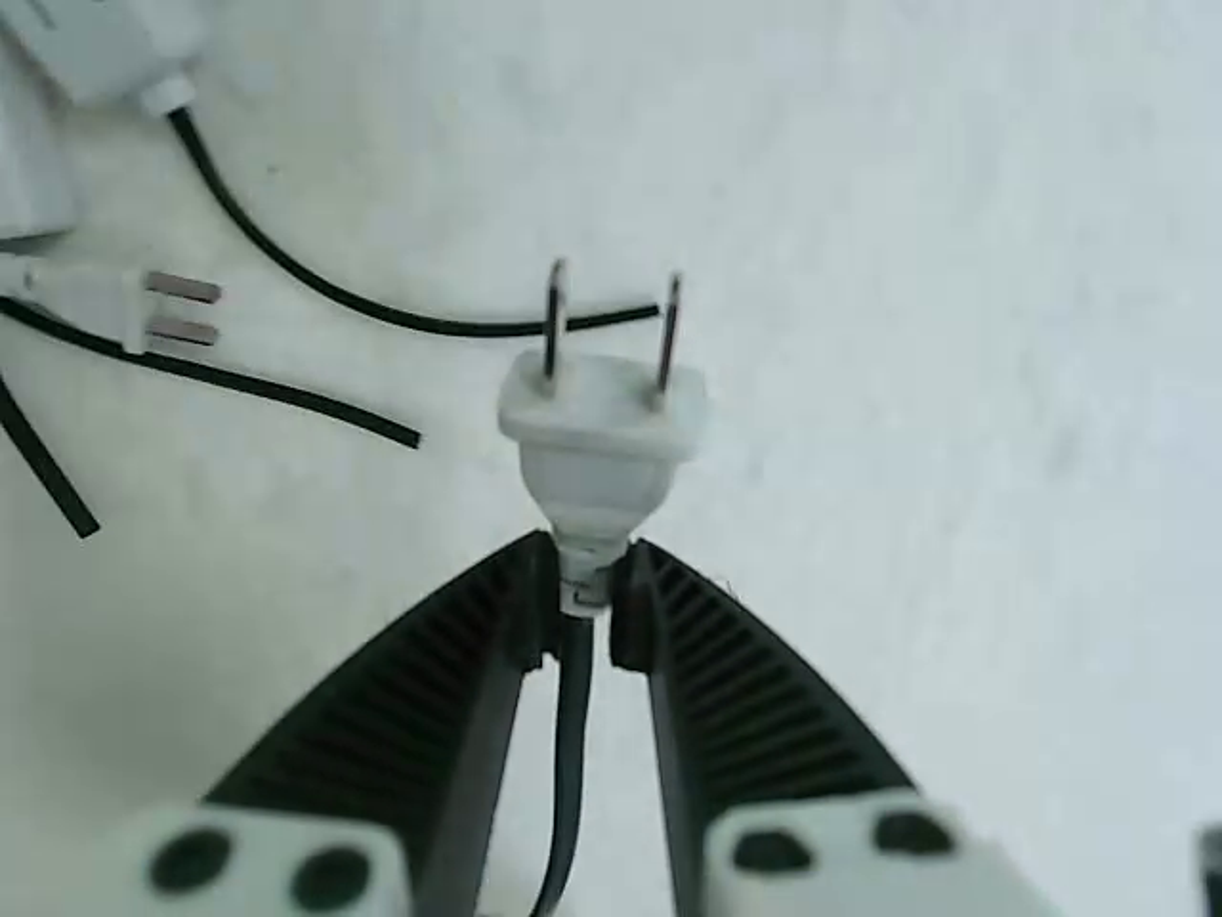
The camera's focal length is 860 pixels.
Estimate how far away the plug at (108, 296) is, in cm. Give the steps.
Real span ≈ 1.7 cm
Edges: (104, 338), (112, 267)
Span in the image = √((112 - 104)² + (338 - 267)²) = 71 px
Distance = focal length · real span / span in the image = 860 · 1.7 / 71 = 20.6 cm
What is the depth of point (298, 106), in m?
0.20
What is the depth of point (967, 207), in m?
0.20
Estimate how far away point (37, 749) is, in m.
0.25
